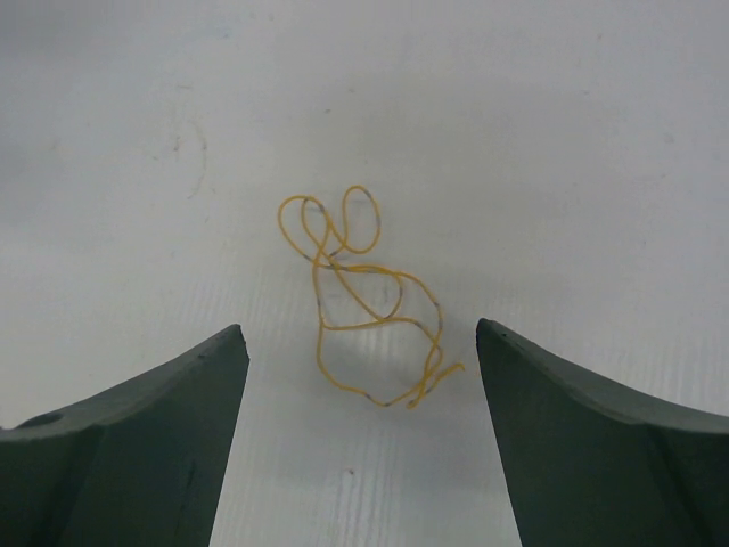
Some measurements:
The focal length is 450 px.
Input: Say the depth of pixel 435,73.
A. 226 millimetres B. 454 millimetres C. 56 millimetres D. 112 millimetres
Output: A
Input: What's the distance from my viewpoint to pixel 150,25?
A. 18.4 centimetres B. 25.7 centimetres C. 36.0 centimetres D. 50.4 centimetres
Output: B
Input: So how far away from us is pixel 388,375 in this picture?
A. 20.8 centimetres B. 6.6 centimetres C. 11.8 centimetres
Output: A
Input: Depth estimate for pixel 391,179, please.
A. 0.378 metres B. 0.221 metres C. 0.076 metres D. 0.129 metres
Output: B
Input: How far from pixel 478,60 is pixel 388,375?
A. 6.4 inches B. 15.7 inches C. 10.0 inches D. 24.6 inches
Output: A
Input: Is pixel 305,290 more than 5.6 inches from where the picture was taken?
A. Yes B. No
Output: A
